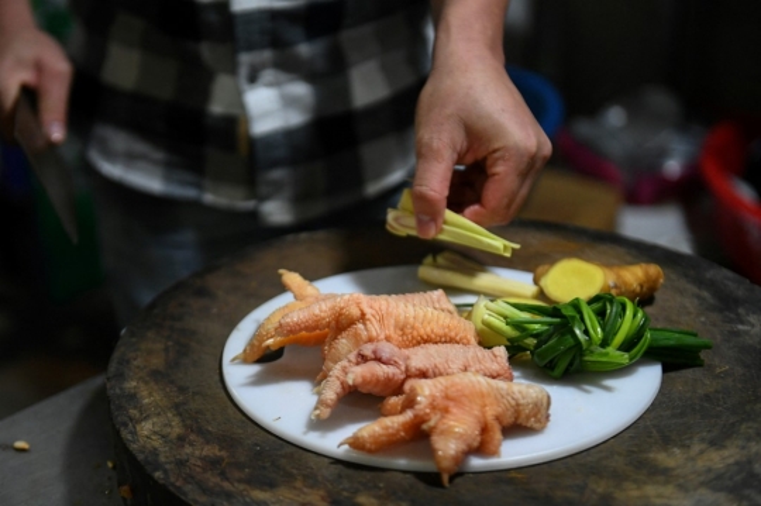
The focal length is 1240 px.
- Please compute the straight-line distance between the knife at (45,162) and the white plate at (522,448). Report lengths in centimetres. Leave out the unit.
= 44.8
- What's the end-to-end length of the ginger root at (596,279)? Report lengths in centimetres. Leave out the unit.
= 8.7
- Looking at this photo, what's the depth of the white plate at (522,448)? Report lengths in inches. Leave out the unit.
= 28.2
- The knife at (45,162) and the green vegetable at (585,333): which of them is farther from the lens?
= knife
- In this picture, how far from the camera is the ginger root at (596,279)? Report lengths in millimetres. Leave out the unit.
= 843
